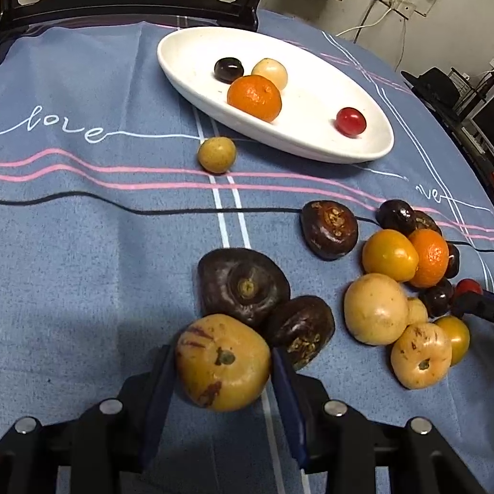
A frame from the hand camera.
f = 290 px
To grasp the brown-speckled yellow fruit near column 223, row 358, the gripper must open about 4.0 cm.
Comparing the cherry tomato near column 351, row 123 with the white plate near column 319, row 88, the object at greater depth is the white plate.
